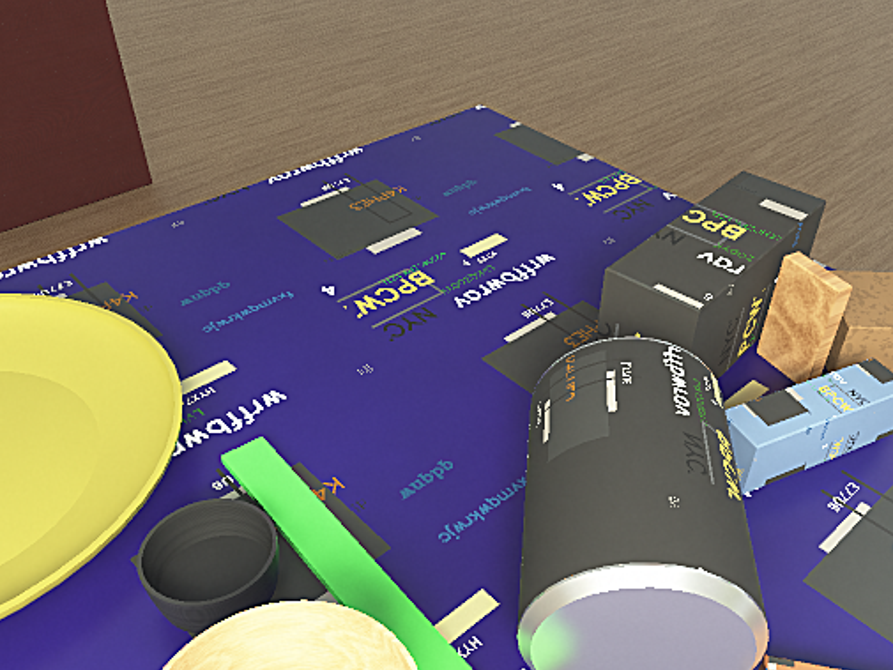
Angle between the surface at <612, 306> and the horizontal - 90°
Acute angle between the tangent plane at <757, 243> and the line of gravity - 89°
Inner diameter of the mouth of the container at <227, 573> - 4.3 centimetres
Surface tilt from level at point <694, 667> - 90°
